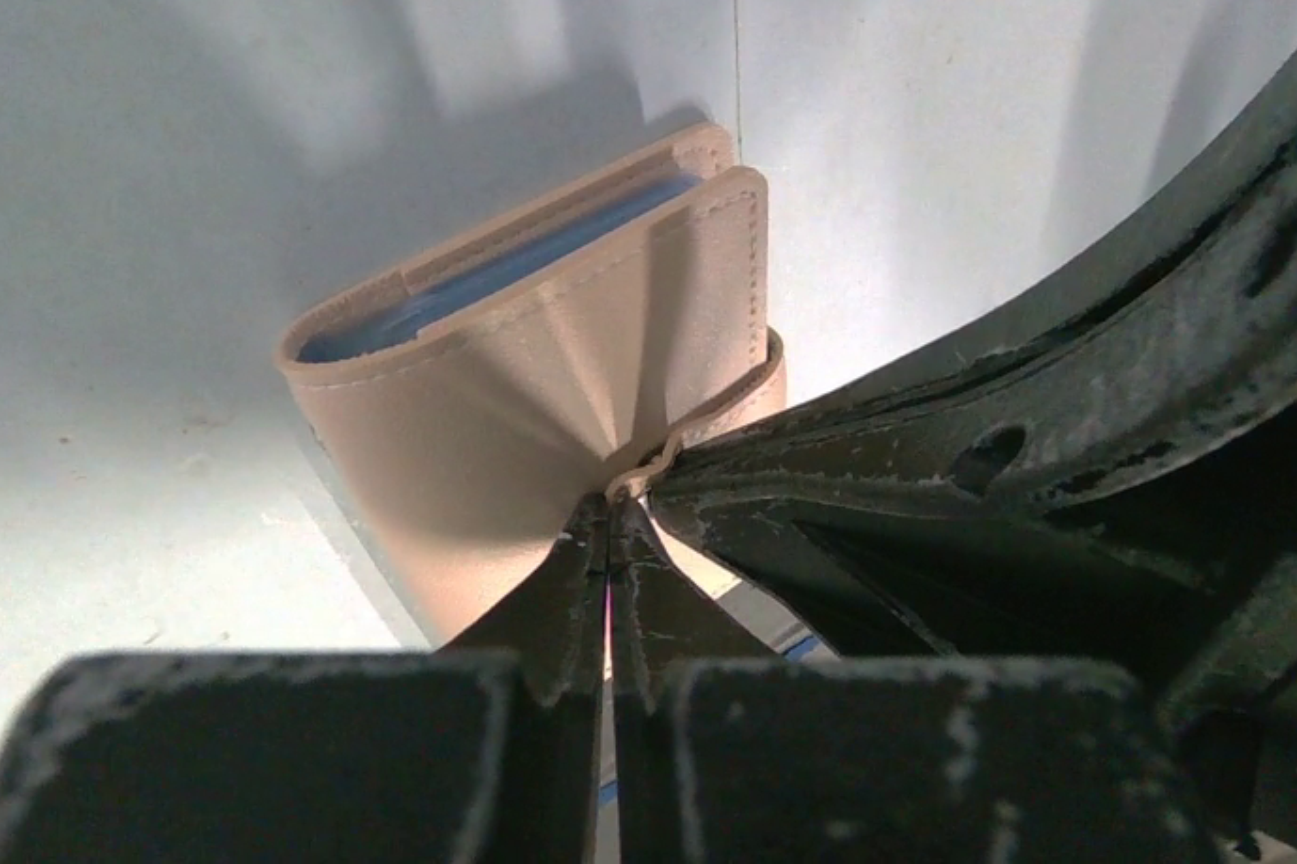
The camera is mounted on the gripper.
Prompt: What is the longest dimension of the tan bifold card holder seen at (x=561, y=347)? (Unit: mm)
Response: 79

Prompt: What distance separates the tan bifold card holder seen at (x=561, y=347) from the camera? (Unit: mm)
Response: 126

